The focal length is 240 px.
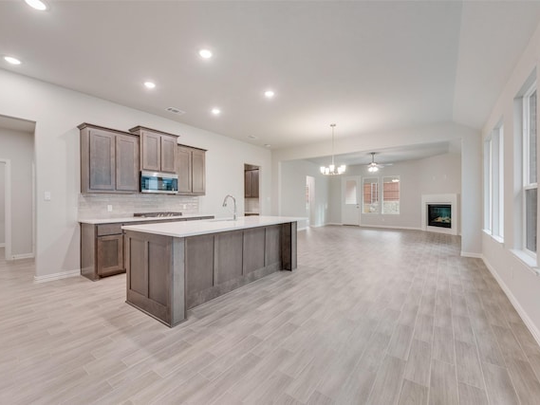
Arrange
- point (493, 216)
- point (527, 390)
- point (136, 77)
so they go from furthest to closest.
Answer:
point (493, 216), point (136, 77), point (527, 390)

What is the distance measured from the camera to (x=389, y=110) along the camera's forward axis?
16.0 feet

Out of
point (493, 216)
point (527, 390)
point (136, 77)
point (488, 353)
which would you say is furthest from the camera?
point (493, 216)

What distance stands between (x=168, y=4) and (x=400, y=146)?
5.84 meters

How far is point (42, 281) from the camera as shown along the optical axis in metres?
3.54

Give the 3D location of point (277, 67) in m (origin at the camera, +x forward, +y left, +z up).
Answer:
(3.28, -0.10, 1.81)

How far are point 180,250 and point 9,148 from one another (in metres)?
5.84

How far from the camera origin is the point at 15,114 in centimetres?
339

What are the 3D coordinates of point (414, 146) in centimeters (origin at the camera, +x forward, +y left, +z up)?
(633, -366, 143)

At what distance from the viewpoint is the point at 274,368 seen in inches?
69.0

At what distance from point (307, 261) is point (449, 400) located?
3323 mm

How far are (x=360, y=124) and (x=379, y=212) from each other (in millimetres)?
6290

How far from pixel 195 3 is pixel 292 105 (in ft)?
8.68

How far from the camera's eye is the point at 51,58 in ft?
9.92

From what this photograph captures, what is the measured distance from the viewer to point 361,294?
3172mm

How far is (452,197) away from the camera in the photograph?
8.63 m

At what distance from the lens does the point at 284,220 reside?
3784 millimetres

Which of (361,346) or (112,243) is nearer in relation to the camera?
(361,346)

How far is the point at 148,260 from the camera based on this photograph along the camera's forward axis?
255 cm

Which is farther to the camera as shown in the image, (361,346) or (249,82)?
(249,82)

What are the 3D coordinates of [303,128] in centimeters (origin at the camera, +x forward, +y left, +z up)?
(603, -81, 182)

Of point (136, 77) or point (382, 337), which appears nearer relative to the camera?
point (382, 337)

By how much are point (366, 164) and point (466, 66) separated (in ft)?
26.4
